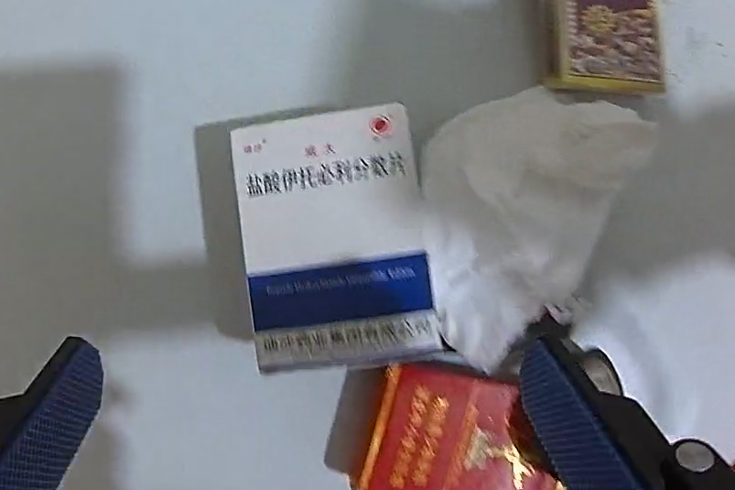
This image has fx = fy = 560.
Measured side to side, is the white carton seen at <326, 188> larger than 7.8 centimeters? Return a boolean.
false

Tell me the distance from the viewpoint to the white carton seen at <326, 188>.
18.1 centimeters

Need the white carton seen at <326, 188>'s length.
8.1 centimeters

